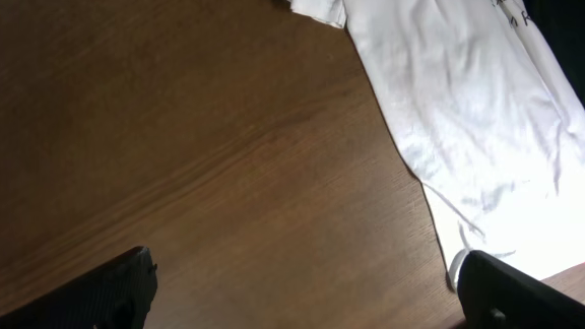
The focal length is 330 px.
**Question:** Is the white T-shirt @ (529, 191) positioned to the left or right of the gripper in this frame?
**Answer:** right

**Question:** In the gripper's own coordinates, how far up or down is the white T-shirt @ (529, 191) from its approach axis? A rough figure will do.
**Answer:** down 14 cm

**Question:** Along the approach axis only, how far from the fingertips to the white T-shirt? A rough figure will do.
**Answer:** 25 cm

